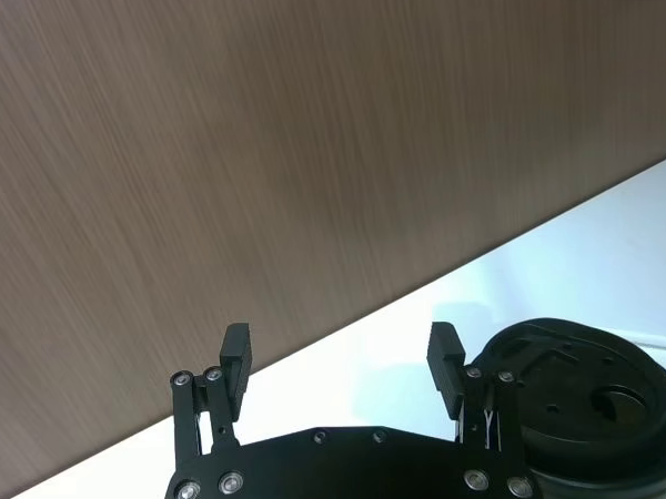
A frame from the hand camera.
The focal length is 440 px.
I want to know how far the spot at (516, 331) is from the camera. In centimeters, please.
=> It's about 22 cm away.
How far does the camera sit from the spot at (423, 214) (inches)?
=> That's 18 in.
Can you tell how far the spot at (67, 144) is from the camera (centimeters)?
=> Depth: 30 cm.
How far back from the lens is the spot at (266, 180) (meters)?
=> Close to 0.37 m.
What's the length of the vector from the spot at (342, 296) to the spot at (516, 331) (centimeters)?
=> About 24 cm.
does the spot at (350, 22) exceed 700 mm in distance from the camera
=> No
